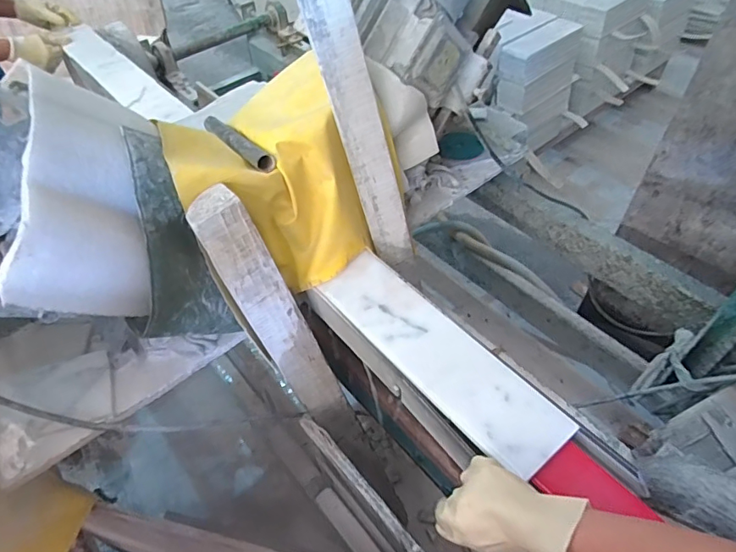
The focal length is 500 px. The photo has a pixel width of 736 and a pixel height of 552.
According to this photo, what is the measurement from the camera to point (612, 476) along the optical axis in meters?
0.56

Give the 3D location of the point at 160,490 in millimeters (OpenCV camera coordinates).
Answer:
(-579, 598, 1349)

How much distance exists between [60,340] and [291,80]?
55.1 centimetres

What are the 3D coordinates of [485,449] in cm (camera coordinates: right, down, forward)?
(13.0, 19.3, 56.5)

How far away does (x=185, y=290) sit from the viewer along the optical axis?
599 millimetres

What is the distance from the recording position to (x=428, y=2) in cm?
70.2

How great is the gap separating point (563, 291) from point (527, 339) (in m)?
0.25

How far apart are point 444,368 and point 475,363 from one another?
0.129 ft

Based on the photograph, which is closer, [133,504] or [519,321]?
[133,504]

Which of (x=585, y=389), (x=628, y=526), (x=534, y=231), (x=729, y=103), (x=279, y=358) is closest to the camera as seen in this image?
(x=628, y=526)

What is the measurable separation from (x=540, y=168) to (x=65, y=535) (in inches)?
65.56

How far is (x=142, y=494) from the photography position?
1325 mm

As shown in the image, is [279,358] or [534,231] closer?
[279,358]

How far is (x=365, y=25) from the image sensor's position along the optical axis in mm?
709

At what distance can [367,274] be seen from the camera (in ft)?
2.38

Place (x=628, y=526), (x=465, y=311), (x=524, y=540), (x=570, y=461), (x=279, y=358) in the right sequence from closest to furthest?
(x=628, y=526)
(x=524, y=540)
(x=570, y=461)
(x=279, y=358)
(x=465, y=311)

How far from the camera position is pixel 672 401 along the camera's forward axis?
1.04m

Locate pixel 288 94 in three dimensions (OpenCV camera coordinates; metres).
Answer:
(-0.121, -0.275, 0.745)

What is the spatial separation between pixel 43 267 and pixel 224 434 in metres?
0.99

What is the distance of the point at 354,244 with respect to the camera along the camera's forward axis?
746mm

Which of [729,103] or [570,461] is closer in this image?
[570,461]

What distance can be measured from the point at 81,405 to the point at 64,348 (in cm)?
13.3

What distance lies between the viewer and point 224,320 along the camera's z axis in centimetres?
67.0
